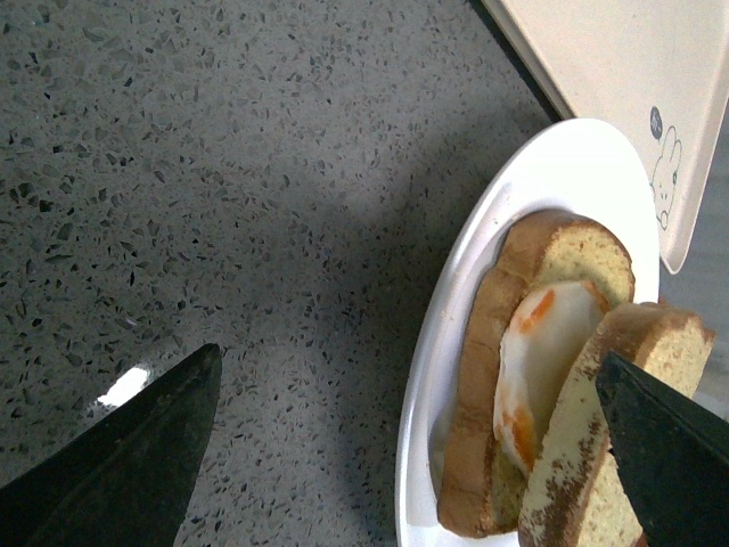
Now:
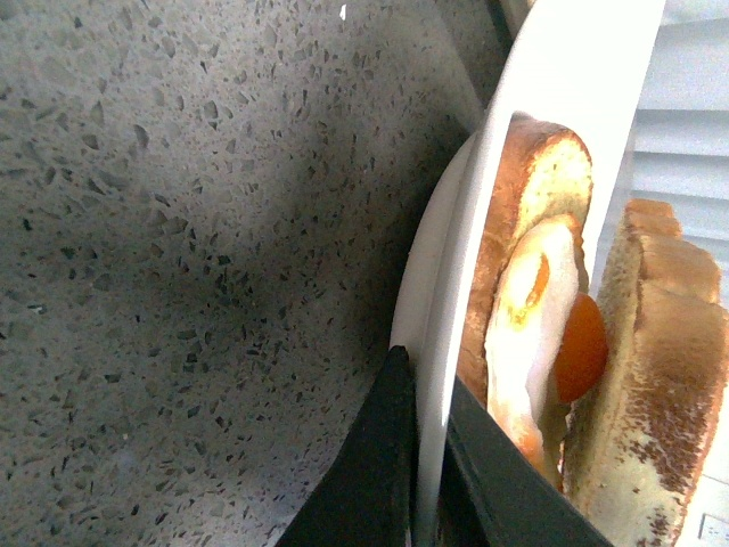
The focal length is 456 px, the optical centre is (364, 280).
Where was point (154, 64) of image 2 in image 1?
[294, 140]
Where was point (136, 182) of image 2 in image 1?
[284, 202]
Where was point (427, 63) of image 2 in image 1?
[466, 120]
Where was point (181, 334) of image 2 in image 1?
[304, 292]
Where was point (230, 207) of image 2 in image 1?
[333, 218]
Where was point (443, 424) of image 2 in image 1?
moved
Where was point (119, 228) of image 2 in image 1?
[275, 226]
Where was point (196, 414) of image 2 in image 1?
[312, 346]
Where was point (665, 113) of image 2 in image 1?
out of view
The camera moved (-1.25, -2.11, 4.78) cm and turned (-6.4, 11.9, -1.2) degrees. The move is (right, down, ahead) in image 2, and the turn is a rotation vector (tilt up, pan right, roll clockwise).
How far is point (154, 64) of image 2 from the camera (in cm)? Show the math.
Match in image 1: (294, 140)
Lens distortion: small
Without the rotation = (294, 140) rotated by (6.4, -11.9, 1.2) degrees = (191, 69)
Disparity in x = 191 - 154 = 37 px
Pixels from centre = 191 - 364 = -173 px
Depth = (focal length · move right - pixels from centre · move ahead) / disparity = (456 · (-1.25) - (-173) · 4.78) / 37 = (-570 - (-826.94)) / 37 = 256.94 / 37 = 6.9 cm
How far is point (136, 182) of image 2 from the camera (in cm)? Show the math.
Match in image 1: (284, 202)
Lens distortion: small
Without the rotation = (284, 202) rotated by (6.4, -11.9, 1.2) degrees = (180, 139)
Disparity in x = 180 - 136 = 44 px
Pixels from centre = 180 - 364 = -184 px
Depth = (focal length · move right - pixels from centre · move ahead) / disparity = (456 · (-1.25) - (-184) · 4.78) / 44 = (-570 - (-879.52)) / 44 = 309.52 / 44 = 7.0 cm
